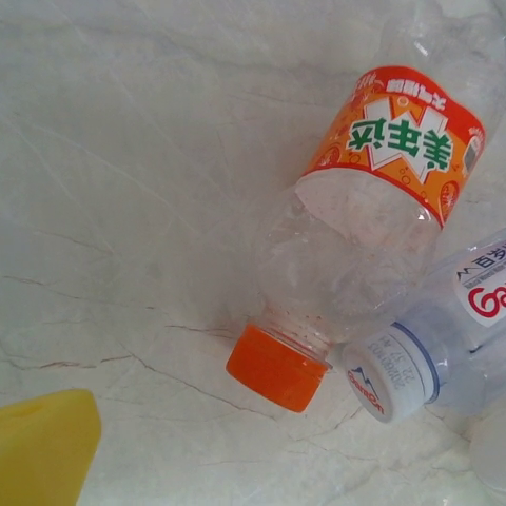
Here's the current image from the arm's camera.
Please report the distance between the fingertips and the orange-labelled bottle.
Roughly 6.9 cm
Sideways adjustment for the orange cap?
0.8 cm left
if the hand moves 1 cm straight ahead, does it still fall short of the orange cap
Yep
